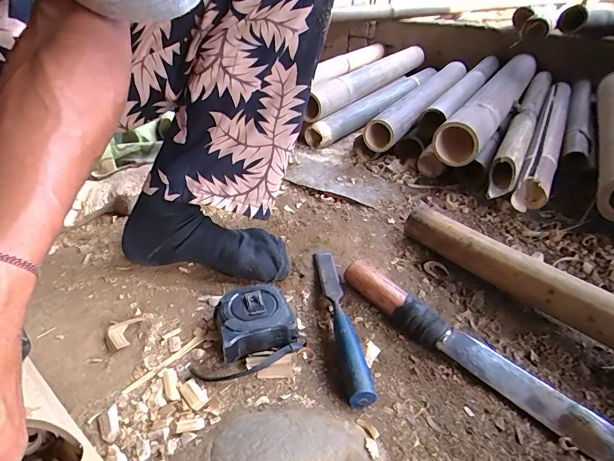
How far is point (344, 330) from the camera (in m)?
0.426
